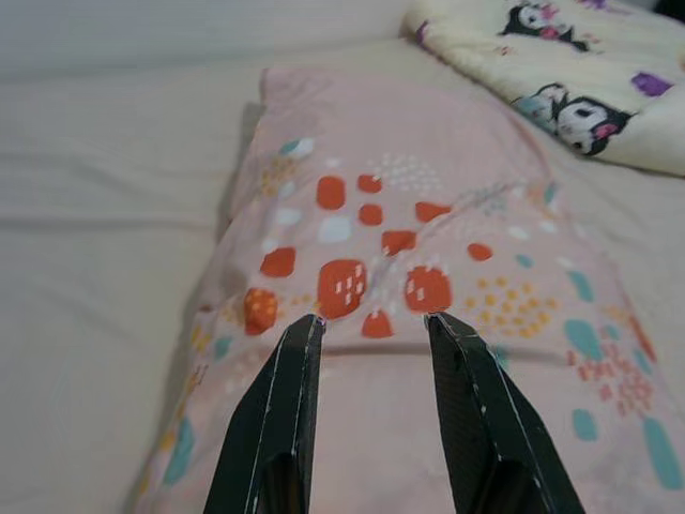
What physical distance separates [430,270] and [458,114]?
303mm

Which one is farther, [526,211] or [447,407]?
[526,211]

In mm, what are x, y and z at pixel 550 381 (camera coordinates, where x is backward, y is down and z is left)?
(-265, 77, -124)

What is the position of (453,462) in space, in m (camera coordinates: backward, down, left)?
(-0.090, 0.043, -0.022)

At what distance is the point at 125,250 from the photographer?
45.4 cm

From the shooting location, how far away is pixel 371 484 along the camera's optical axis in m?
0.226

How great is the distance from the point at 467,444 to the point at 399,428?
172 mm

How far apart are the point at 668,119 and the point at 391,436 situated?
2.411 feet

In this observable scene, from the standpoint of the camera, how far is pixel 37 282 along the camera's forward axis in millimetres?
419

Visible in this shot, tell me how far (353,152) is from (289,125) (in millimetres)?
94

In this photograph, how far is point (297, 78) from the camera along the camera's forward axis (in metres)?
0.553

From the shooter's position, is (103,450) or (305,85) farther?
(305,85)

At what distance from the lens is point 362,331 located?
273mm

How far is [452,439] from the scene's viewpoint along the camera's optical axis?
9.1 centimetres

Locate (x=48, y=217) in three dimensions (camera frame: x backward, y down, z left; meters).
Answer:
(-0.473, -0.040, 0.321)

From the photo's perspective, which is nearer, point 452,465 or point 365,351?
point 452,465

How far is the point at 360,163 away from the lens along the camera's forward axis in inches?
15.37

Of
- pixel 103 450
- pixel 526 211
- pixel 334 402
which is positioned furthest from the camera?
pixel 526 211

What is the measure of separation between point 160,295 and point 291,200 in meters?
0.170

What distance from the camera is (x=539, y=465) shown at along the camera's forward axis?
68 millimetres

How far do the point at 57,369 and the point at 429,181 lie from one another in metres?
0.355

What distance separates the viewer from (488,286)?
305 mm

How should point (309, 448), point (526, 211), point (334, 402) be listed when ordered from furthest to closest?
point (526, 211) > point (334, 402) > point (309, 448)
